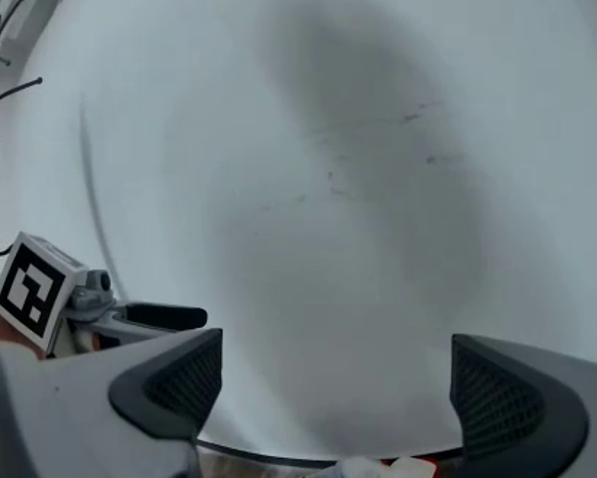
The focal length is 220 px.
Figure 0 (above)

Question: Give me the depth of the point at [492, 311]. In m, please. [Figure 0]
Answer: 0.326 m from the camera.

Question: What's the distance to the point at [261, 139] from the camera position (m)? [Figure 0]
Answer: Maybe 0.379 m.

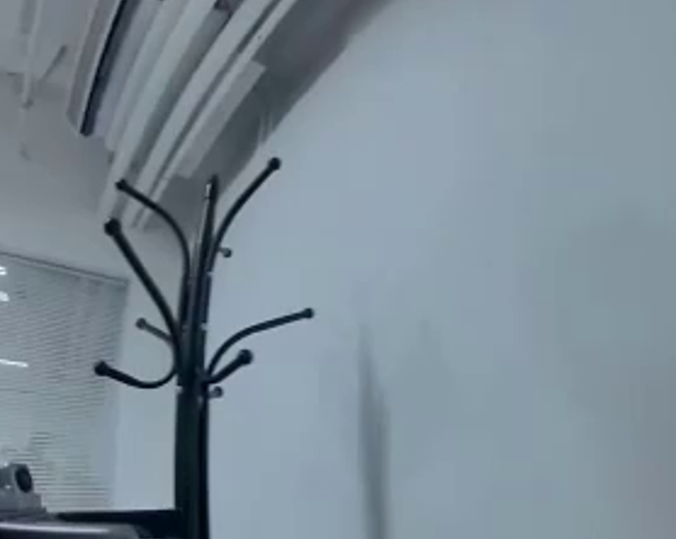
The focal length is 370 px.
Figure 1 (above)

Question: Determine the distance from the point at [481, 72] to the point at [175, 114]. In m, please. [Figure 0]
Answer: They're about 0.605 m apart.

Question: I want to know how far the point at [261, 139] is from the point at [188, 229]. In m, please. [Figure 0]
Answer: ~0.256 m

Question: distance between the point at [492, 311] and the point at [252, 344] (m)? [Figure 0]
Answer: Just about 0.532 m.

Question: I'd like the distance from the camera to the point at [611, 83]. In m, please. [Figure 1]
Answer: Maybe 0.543 m.

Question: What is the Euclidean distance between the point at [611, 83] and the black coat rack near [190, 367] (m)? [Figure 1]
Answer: About 0.835 m, straight-line.

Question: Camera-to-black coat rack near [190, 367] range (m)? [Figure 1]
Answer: Roughly 0.519 m from the viewpoint.

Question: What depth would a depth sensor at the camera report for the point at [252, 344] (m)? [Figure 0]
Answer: The camera is 0.507 m from the point at [252, 344].

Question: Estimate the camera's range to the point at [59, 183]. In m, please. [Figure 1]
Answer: Depth: 2.134 m.

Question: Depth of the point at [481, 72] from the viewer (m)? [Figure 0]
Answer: About 0.235 m from the camera.

